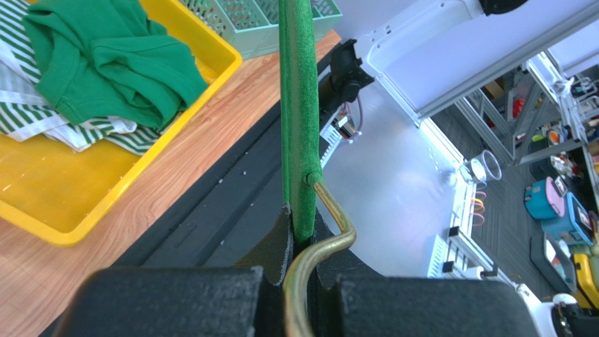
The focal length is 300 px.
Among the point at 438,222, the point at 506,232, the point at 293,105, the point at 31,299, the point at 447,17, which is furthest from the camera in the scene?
the point at 506,232

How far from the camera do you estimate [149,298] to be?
3.2 cm

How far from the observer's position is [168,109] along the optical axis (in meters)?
0.390

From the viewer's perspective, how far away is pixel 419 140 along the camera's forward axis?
33.97 inches

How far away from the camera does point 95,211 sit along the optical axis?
313 mm

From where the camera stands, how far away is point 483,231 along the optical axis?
244.5cm

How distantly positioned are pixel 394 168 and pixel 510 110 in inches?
123.46

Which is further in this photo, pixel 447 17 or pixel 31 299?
pixel 447 17

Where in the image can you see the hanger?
[299, 105]

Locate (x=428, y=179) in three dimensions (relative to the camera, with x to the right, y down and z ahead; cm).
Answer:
(33.6, 2.3, 81.3)

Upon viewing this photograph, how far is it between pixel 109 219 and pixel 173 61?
21.3 cm

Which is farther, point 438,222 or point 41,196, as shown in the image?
point 438,222

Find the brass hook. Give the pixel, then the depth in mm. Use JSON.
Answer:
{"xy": [330, 242], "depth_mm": 91}

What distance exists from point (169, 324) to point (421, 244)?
0.741 metres

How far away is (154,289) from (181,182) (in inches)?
17.14

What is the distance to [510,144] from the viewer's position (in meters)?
2.825

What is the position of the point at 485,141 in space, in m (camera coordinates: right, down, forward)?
(1.706, -0.279, 2.821)

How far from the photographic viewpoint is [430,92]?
85.3 centimetres

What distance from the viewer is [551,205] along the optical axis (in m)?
2.977
